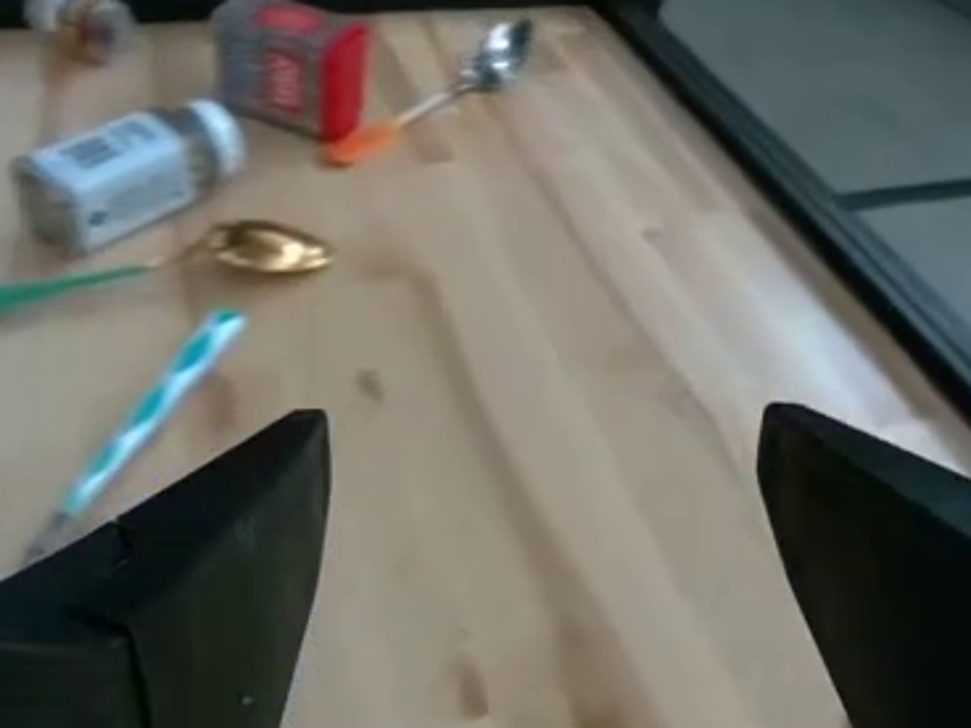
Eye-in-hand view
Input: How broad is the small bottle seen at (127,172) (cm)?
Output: around 5.4 cm
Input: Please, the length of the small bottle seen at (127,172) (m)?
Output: around 0.115 m
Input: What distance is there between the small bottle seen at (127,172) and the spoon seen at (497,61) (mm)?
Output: around 269 mm
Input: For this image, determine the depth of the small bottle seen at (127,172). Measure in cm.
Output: around 42.4 cm
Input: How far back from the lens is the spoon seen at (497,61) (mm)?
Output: around 590 mm
